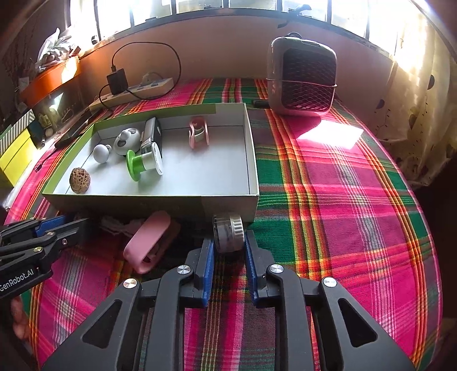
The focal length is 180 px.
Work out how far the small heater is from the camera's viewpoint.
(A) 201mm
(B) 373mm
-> A
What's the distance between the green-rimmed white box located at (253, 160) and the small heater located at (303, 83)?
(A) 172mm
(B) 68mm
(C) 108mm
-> A
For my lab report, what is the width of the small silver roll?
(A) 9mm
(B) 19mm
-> B
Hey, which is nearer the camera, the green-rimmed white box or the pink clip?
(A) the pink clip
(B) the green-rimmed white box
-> B
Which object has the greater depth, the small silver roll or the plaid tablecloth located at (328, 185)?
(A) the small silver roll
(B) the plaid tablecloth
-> B
